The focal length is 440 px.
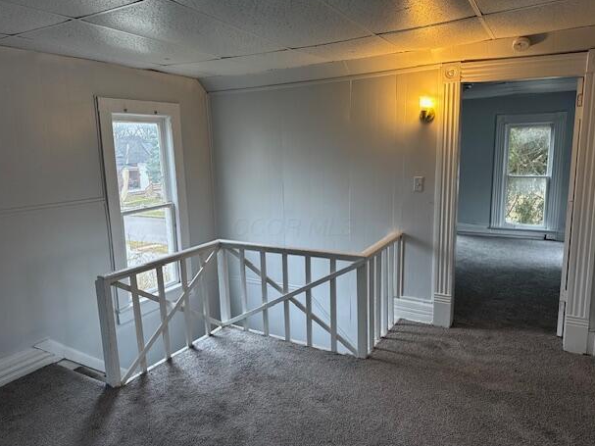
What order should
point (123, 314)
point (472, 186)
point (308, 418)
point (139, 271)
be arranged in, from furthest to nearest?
point (472, 186), point (123, 314), point (139, 271), point (308, 418)

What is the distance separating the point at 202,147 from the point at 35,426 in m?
2.80

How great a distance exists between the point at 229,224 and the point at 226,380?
2.07 m

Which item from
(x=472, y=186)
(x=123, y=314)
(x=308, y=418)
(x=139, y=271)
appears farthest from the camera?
(x=472, y=186)

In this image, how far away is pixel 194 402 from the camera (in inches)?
99.0

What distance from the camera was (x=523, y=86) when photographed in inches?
244

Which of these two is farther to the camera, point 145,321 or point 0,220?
point 145,321

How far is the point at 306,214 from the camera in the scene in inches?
162

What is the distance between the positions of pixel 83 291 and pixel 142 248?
69 cm

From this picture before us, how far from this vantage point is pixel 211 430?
2.26 m

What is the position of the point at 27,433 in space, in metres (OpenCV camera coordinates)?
(-1.39, 1.08, 2.26)

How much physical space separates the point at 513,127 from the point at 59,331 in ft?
21.9

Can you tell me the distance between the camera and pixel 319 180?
399 centimetres

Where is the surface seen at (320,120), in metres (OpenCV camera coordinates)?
(0.20, -0.90, 3.88)

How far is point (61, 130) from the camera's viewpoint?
123 inches

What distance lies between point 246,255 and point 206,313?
1129mm

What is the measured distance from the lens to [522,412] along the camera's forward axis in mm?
2364

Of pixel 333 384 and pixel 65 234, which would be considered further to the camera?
pixel 65 234

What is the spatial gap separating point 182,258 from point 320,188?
1465mm

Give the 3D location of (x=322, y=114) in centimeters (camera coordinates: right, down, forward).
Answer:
(21, -95, 386)

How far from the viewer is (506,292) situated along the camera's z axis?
170 inches

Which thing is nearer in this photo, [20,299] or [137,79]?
[20,299]

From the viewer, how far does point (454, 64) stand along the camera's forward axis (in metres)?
3.16
